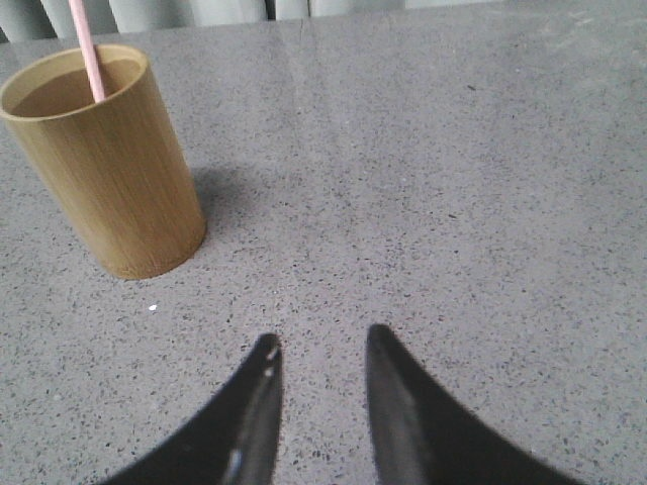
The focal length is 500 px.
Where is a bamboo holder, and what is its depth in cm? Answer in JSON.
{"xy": [106, 157], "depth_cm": 26.4}
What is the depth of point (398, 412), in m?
0.098
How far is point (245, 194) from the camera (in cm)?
38.8
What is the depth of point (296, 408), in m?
0.264
